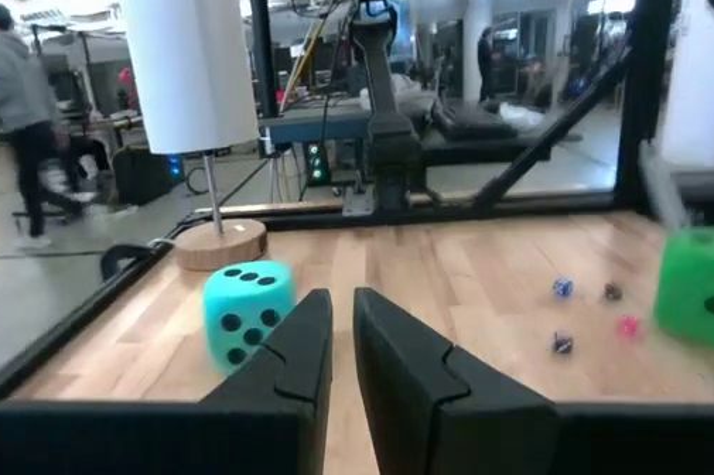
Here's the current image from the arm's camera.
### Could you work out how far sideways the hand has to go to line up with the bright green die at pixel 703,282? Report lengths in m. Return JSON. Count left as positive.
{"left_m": -0.319}

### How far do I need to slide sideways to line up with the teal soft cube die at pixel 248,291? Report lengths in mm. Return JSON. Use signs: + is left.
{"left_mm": 55}

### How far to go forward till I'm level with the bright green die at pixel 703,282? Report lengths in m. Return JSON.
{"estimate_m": 0.237}

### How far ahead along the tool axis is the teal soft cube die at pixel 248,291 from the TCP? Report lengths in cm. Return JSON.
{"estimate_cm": 24.8}

